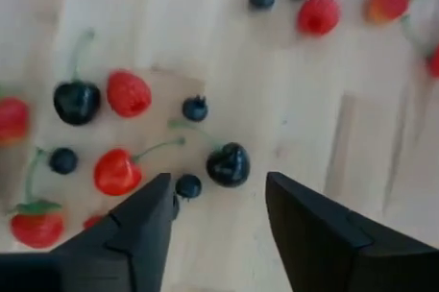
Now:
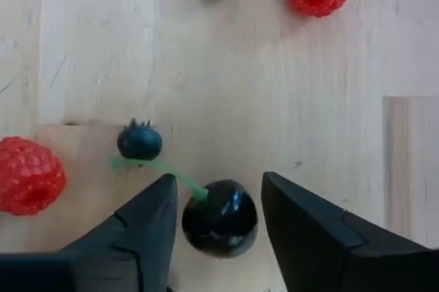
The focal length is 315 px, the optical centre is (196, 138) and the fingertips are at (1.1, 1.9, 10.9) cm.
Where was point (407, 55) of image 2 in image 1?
[360, 71]
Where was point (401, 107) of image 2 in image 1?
[350, 104]
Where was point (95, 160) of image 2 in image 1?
[166, 98]
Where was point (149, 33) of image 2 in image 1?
[212, 23]
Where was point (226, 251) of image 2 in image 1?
[227, 183]
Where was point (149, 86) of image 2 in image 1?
[206, 58]
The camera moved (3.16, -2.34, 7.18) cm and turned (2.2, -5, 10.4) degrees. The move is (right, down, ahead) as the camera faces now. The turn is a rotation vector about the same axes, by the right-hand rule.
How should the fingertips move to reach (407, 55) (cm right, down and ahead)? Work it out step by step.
Match in image 1: (360, 71)
Lens distortion: small
With the camera's turn undone = (360, 71) rotated by (-2.2, 5, -10.4) degrees = (380, 48)
Disparity in x = 380 − 407 = -27 px
Pixels from centre = 380 − 196 = 184 px
Depth = (focal length × move right − pixels from centre × move ahead) / disparity = (315 × 3.16 − 184 × 7.18) / (-27) = (995.4 − 1321.12) / (-27) = -325.72 / (-27) = 12.1 cm
Right of the camera ≈ 8.3 cm
Down from the camera ≈ -3.2 cm
From the fingertips = (right, down, depth) − fingertips = (8.3, -3.2, 12.1) − (1.1, 1.9, 10.9) = (7.2, -5.1, 1.2) cm
Between the fingers? no
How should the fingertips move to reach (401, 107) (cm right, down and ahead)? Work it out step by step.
Match in image 1: (350, 104)
Lens distortion: small
With the camera's turn undone = (350, 104) rotated by (-2.2, 5, -10.4) degrees = (376, 84)
Disparity in x = 376 − 401 = -25 px
Pixels from centre = 376 − 196 = 180 px
Depth = (focal length × move right − pixels from centre × move ahead) / disparity = (315 × 3.16 − 180 × 7.18) / (-25) = (995.4 − 1292.4) / (-25) = -297 / (-25) = 11.9 cm
Right of the camera = (x − centre x) × depth / focal length = (401 − 196) × 11.9 / 315 = 7.7 cm
Down from the camera = (y − centre y) × depth / focal length = (107 − 138) × 11.9 / 315 = -1.2 cm
From the fingertips = (right, down, depth) − fingertips = (7.7, -1.2, 11.9) − (1.1, 1.9, 10.9) = (6.6, -3.1, 1.0) cm
Between the fingers? no
